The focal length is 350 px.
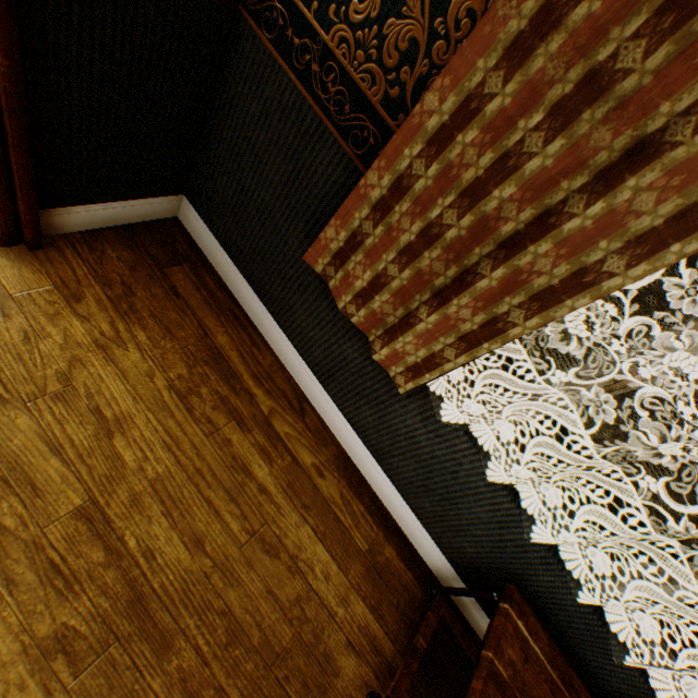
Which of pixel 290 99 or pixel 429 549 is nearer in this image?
pixel 290 99

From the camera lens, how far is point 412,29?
39.5 inches

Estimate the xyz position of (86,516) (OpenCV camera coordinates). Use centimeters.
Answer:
(-97, 62, 129)

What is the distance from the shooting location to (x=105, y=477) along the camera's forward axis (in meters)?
1.37

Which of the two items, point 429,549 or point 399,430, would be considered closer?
point 399,430

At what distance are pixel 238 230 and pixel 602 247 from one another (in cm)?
158

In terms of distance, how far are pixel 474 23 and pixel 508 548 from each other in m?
1.94

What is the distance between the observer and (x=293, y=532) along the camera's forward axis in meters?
1.68

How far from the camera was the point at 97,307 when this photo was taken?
1621 mm

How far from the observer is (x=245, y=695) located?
4.35ft

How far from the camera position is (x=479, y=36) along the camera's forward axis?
83 centimetres

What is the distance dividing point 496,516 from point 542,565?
0.89ft

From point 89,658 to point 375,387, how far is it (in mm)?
1395

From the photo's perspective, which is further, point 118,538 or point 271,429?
point 271,429

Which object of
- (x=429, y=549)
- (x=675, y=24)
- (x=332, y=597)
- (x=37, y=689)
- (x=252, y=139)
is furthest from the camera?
(x=429, y=549)

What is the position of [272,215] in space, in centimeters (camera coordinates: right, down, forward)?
(-36, -63, 163)

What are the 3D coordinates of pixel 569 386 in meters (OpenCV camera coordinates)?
(0.79, 0.13, 1.24)

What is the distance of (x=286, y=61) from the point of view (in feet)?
4.19

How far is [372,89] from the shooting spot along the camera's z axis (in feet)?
3.73

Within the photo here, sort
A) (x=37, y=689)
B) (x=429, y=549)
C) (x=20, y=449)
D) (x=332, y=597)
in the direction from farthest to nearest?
(x=429, y=549) → (x=332, y=597) → (x=20, y=449) → (x=37, y=689)

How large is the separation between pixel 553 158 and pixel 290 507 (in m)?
1.71

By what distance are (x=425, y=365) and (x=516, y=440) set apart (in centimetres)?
70

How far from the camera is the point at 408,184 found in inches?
43.4
